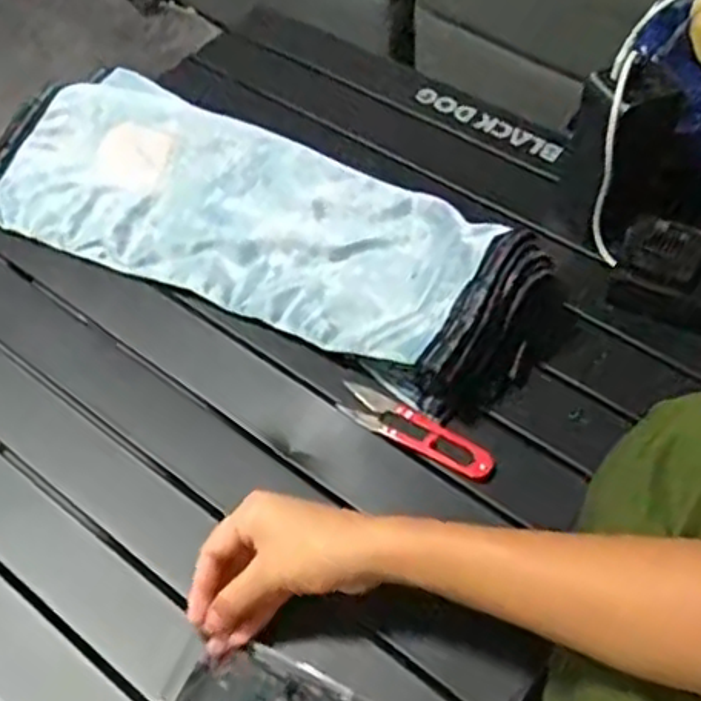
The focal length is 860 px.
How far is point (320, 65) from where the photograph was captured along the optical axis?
838mm

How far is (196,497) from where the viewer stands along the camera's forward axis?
57.8cm

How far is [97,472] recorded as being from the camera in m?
0.592

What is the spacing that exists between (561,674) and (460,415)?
0.186 metres

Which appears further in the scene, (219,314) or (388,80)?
(388,80)

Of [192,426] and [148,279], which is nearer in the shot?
[192,426]

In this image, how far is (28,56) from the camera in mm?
1548

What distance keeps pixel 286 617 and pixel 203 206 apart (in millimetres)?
347

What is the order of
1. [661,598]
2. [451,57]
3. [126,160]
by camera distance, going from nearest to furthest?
[661,598]
[126,160]
[451,57]

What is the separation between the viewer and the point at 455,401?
60.5 centimetres

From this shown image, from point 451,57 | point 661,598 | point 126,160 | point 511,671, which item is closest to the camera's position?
point 661,598

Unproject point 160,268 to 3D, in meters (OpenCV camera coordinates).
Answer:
(-0.154, -0.065, 0.683)

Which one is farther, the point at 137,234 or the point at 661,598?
the point at 137,234

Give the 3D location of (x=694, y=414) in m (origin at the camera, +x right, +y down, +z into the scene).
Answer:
(0.185, 0.035, 0.476)

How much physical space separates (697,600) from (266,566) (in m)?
0.223

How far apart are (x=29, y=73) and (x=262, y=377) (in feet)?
3.845

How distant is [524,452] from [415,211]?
20.2 centimetres

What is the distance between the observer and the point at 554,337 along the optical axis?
25.16 inches

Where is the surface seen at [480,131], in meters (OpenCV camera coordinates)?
(0.116, -0.198, 0.792)

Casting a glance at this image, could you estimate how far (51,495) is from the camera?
58.1cm

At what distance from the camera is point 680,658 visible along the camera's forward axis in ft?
1.282

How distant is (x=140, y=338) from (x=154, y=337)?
11 millimetres

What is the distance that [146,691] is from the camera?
50.0 centimetres
